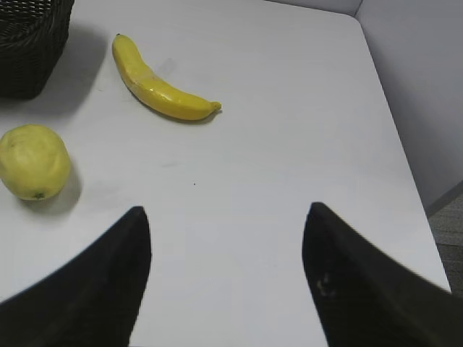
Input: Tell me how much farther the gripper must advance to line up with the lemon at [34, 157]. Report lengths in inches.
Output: Approximately 8.0 in.
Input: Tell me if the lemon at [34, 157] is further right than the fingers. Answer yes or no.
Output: No.
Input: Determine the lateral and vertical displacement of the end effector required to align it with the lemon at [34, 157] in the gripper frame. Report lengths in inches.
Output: 6.8 in to the left / 2.3 in down.
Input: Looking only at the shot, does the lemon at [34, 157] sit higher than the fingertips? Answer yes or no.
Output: Yes.
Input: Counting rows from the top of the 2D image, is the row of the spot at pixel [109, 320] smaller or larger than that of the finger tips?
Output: Larger.
